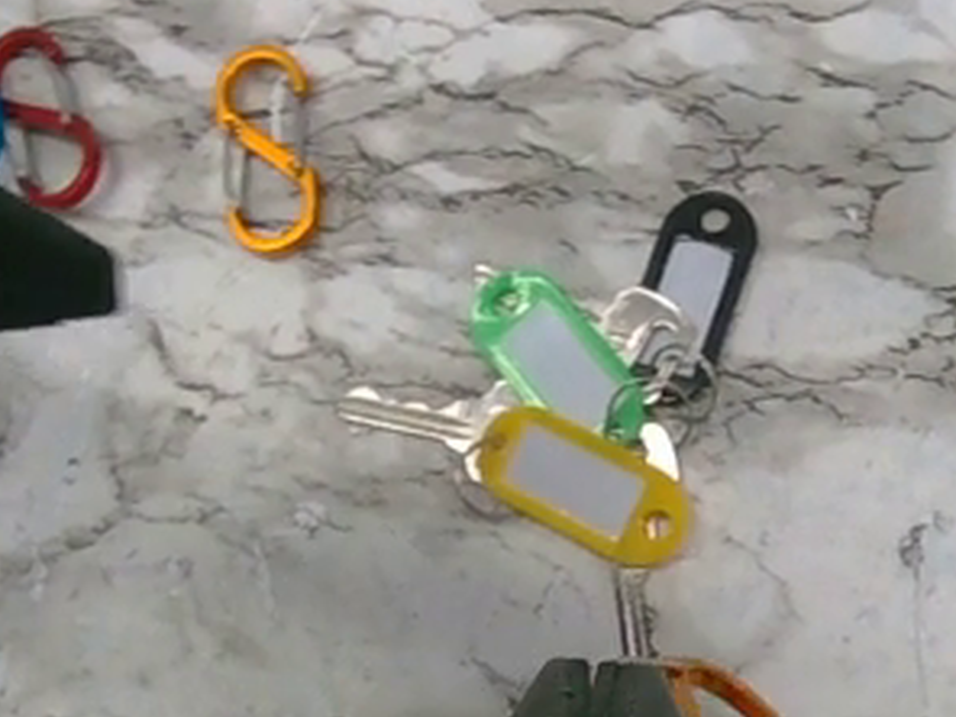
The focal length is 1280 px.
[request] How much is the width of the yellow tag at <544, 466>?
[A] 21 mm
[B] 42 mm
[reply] [A]
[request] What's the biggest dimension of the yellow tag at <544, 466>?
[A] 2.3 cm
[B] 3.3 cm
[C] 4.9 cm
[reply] [C]
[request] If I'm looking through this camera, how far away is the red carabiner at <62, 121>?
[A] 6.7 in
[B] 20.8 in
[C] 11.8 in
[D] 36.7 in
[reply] [C]
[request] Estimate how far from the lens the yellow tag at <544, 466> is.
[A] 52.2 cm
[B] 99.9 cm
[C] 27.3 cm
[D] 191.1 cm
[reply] [C]
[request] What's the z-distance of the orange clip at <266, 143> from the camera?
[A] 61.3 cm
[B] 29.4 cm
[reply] [B]
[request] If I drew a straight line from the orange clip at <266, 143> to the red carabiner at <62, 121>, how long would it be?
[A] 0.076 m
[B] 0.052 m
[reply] [B]
